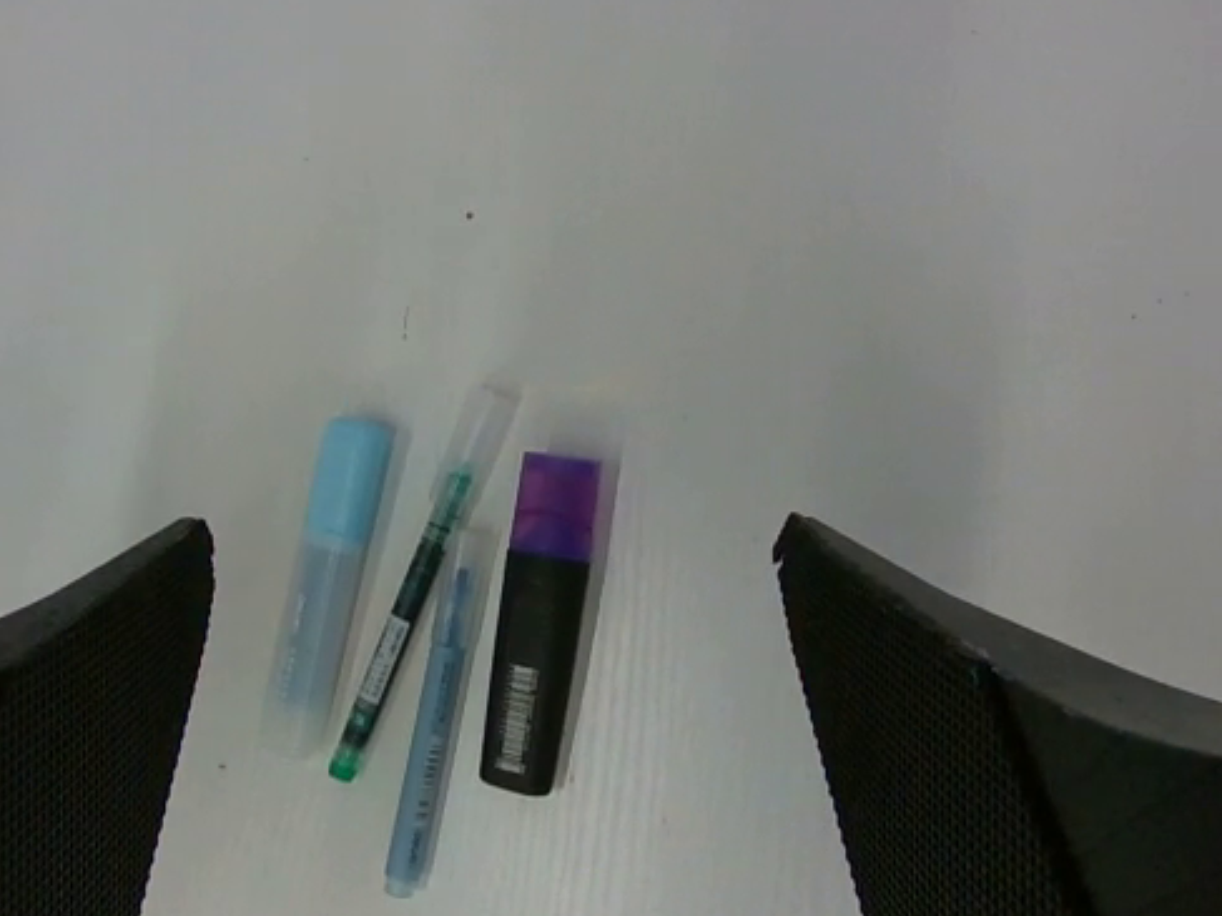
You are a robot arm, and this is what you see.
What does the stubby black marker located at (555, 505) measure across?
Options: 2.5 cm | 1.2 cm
2.5 cm
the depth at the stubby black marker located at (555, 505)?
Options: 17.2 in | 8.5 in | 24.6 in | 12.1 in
12.1 in
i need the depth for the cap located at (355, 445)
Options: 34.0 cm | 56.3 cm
34.0 cm
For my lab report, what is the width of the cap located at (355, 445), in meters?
0.024 m
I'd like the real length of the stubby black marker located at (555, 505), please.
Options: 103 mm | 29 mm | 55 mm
103 mm
